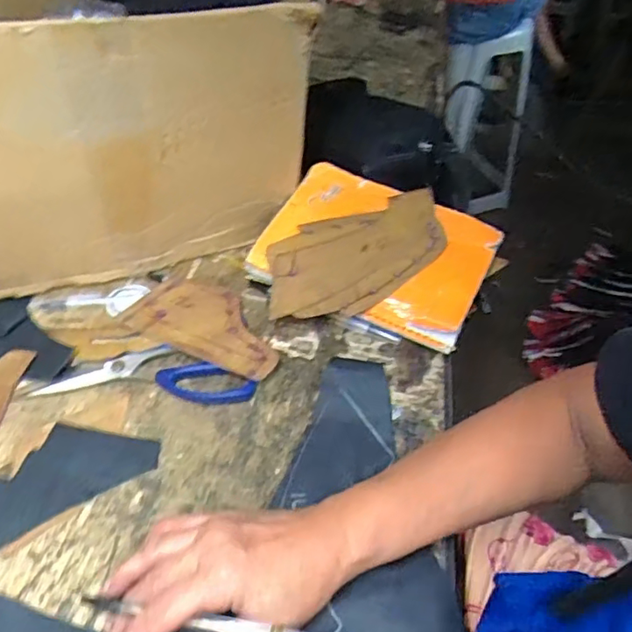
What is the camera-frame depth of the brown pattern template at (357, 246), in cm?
51.7
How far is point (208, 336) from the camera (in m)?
0.489
